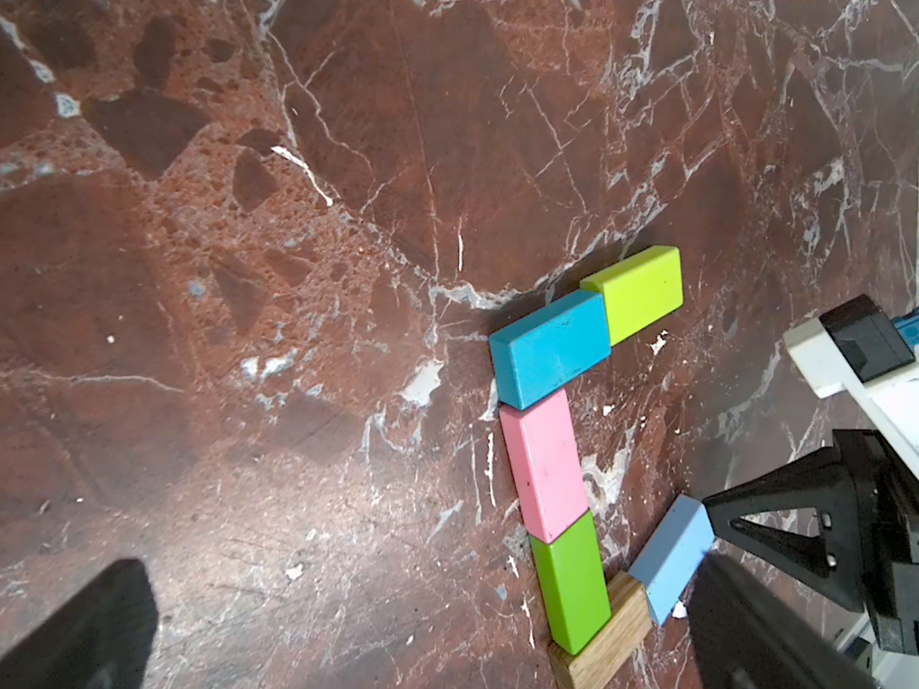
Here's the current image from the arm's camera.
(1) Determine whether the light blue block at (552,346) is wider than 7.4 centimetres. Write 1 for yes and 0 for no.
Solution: 0
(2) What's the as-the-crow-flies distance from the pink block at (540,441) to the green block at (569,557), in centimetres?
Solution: 5.9 centimetres
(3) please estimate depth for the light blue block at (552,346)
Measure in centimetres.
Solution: 24.8 centimetres
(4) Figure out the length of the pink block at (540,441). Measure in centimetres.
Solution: 6.1 centimetres
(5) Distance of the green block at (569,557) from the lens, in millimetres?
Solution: 264 millimetres
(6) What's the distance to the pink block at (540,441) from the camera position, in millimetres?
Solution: 248 millimetres
